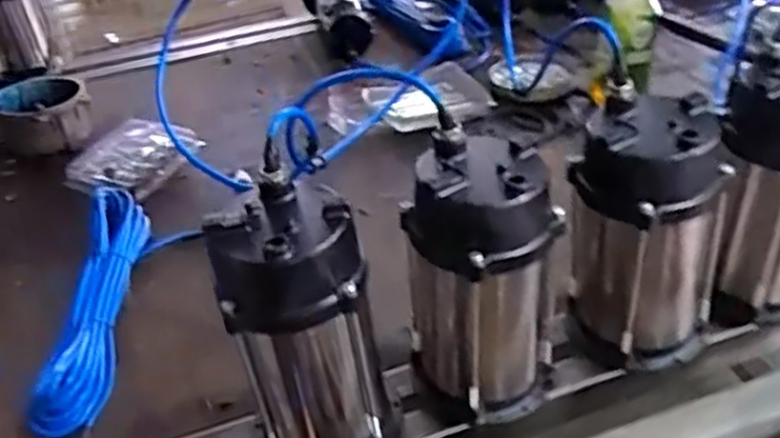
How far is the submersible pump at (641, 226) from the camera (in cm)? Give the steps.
Opposite edges: (664, 96), (615, 367)
True span ≈ 26.2 cm
Apparent span = sqrt((664 - 615)^2 + (367 - 96)^2) = 275 px
Focal length ≈ 740 px
Distance from the camera = focal length * true span / apparent span = 740 * 26.2 / 275 = 70.5 cm
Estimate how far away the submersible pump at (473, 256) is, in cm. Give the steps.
Opposite edges: (505, 138), (475, 419)
True span ≈ 25.9 cm
Apparent span = sqrt((505 - 475)^2 + (419 - 138)^2) = 283 px
Distance from the camera = focal length * true span / apparent span = 740 * 25.9 / 283 = 67.7 cm
